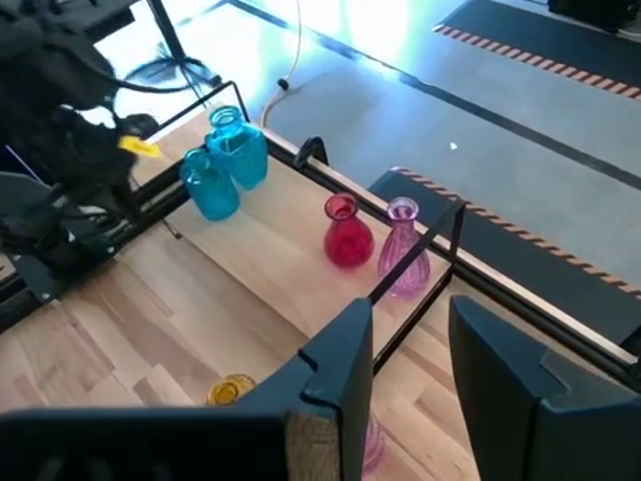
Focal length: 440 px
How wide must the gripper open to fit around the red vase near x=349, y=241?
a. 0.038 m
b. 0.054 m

b

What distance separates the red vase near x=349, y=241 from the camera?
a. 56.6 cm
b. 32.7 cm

a

